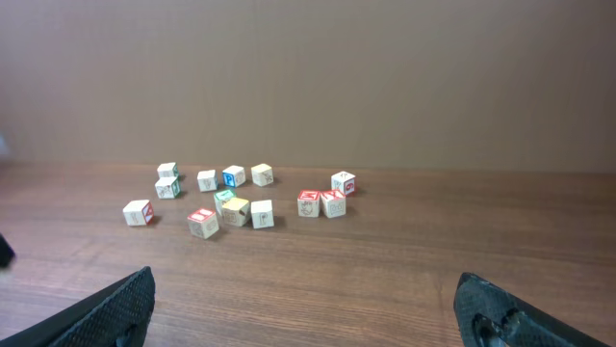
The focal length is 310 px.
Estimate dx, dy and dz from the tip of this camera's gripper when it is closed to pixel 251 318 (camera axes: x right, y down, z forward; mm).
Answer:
(-54, 112, 220)

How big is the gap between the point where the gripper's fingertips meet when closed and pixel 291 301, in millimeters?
257

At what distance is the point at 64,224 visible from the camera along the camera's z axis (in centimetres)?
50.8

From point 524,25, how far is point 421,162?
268 mm

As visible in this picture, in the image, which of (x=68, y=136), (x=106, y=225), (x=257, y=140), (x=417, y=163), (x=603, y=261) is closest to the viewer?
(x=603, y=261)

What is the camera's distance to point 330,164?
64.6cm

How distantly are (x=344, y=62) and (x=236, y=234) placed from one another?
1.138 ft

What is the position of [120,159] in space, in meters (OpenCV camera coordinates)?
(-0.445, -0.032, 0.750)

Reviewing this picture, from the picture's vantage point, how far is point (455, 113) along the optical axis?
1.815 feet

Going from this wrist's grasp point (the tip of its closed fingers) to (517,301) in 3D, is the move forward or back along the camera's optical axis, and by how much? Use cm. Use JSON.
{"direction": "back", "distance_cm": 2.2}

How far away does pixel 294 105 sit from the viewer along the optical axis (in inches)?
23.86

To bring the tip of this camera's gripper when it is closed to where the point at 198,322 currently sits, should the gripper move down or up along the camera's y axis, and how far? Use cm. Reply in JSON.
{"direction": "down", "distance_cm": 11.6}

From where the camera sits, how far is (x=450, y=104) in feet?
1.799

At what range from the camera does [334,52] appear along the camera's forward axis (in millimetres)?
550

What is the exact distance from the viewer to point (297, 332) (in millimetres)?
297

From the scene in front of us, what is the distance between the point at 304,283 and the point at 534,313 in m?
0.304

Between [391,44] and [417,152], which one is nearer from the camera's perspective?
[391,44]

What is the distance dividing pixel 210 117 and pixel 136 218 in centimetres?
26.2

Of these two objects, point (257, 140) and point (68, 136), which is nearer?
point (257, 140)

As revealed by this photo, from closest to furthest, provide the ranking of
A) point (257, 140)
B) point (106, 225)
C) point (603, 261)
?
point (603, 261)
point (106, 225)
point (257, 140)

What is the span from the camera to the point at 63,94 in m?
0.703

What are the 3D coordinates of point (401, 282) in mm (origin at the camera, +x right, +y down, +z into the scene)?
(107, 121, 343)

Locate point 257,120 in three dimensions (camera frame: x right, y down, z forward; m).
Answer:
(-0.096, -0.105, 0.636)

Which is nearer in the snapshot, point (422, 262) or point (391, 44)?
point (422, 262)

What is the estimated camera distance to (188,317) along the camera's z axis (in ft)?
1.050

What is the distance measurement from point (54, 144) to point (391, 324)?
2.889ft

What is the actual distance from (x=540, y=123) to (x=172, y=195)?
25.88 inches
